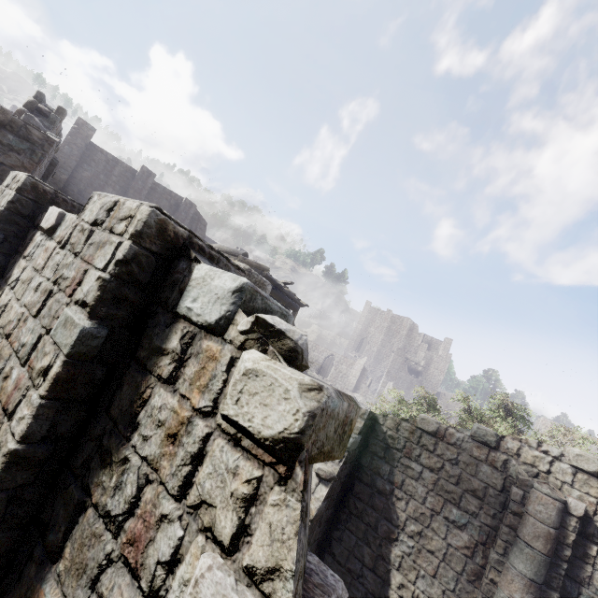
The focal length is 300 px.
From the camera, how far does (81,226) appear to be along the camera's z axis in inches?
117

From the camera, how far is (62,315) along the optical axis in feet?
7.99

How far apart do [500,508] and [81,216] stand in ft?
36.4

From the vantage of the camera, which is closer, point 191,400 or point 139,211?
point 191,400

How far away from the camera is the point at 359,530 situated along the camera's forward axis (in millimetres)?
9266

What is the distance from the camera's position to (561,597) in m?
6.95

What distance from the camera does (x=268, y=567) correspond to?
1433 millimetres

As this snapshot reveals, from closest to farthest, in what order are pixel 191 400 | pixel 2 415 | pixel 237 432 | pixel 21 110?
1. pixel 237 432
2. pixel 191 400
3. pixel 2 415
4. pixel 21 110

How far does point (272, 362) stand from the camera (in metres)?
1.80

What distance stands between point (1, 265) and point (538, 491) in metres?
12.3

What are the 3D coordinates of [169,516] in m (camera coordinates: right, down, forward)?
(-0.77, 1.30, 1.79)

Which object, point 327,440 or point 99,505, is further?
point 99,505

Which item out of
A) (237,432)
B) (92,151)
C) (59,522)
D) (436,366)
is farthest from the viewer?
(436,366)

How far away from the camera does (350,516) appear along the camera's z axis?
951 cm

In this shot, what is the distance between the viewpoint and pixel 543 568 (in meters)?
6.86

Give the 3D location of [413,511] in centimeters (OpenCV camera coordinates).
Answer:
(337, 625, 880)

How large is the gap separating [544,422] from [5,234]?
51.3 metres

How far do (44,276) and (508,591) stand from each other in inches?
433

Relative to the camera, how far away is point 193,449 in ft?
6.15

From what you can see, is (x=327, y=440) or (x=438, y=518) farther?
(x=438, y=518)

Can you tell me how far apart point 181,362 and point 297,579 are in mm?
1449

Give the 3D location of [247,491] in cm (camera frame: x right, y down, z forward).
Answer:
(-28, 104, 162)

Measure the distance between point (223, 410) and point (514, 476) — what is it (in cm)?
974
